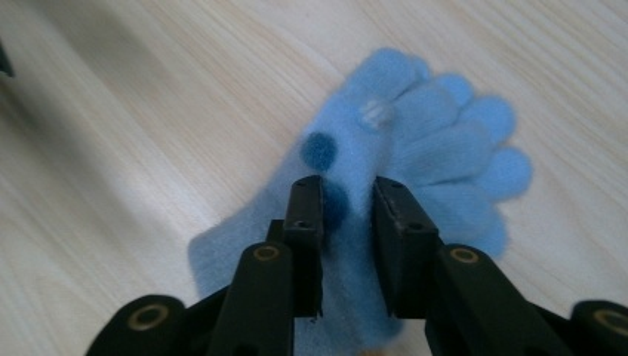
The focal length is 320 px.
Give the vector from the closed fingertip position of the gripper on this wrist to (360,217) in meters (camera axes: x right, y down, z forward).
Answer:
(0.006, 0.006, -0.012)

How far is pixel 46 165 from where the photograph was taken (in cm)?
15.3

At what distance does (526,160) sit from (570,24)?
66 mm

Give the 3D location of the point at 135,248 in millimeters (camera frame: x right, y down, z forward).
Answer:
(-80, 32, 143)

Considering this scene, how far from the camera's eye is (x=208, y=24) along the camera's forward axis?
0.156 metres

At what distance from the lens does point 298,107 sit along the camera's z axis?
146 mm

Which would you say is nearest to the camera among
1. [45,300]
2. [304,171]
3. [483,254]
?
[483,254]

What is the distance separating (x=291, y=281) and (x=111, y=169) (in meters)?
0.129

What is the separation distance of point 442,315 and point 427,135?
0.224 ft

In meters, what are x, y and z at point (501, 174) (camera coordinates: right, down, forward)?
(0.077, -0.001, 0.130)

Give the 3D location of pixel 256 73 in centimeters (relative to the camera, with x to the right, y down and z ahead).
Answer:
(-2.6, -4.9, 15.0)

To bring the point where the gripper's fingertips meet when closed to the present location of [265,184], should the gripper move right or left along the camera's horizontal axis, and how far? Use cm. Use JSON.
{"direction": "left", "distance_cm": 3.0}

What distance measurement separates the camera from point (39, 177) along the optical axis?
152mm

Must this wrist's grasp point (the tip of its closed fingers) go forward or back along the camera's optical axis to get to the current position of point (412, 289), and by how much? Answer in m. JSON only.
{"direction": "back", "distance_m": 0.037}

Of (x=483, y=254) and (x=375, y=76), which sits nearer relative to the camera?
(x=483, y=254)

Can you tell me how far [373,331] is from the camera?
3.94 inches

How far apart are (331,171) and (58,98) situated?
145 millimetres

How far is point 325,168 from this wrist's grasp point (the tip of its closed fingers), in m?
0.011

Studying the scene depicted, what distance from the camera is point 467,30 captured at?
5.67 inches

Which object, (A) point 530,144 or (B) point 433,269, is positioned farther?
(A) point 530,144

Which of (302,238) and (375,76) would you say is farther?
(375,76)

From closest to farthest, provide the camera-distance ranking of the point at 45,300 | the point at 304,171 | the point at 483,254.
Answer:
the point at 483,254, the point at 304,171, the point at 45,300

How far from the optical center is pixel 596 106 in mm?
134

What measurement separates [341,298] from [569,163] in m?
0.111

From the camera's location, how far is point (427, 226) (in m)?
0.074

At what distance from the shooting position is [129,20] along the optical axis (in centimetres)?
16.1

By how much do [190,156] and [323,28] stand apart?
0.281 ft
